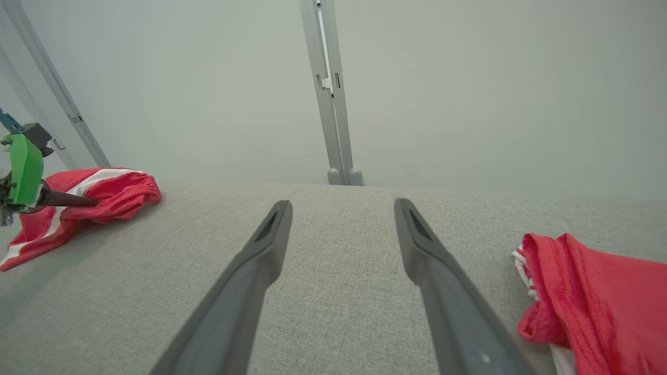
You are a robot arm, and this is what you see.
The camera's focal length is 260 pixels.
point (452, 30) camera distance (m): 0.519
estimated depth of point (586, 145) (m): 0.545
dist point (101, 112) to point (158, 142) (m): 0.263
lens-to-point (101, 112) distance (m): 0.949
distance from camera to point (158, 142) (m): 0.940
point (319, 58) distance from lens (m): 0.632
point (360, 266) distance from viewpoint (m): 0.259
